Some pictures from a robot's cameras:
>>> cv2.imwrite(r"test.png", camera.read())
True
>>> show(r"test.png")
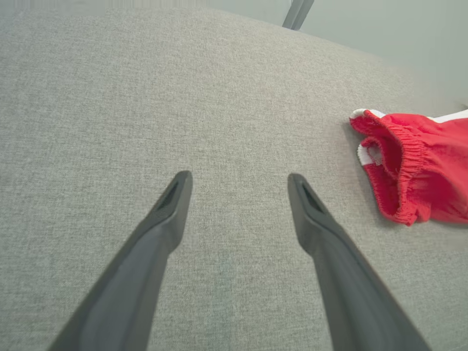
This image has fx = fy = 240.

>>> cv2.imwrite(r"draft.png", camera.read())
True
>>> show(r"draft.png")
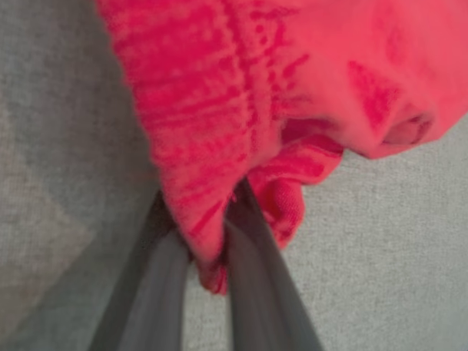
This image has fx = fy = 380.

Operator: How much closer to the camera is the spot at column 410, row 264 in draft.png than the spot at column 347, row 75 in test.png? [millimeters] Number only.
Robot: 118
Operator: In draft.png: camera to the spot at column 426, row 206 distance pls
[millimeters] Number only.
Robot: 227
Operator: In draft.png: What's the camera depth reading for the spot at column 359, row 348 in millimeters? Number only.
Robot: 176
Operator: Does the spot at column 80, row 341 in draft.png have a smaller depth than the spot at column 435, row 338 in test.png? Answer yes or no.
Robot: Yes
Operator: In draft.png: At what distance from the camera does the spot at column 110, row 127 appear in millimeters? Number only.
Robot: 78
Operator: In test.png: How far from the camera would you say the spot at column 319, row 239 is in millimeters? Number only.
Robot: 76
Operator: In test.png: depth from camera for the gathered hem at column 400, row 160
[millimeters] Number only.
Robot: 218
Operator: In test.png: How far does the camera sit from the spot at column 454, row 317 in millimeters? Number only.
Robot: 208
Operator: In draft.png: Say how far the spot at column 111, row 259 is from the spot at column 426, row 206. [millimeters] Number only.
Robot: 199
